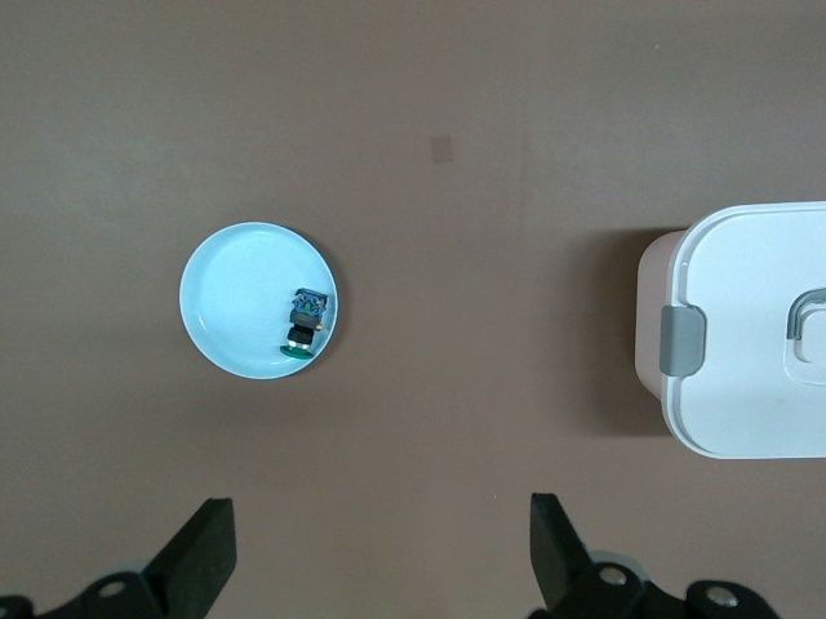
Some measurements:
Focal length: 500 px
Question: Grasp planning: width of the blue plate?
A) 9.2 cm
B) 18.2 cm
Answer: B)

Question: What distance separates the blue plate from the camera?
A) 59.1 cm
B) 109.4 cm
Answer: A)

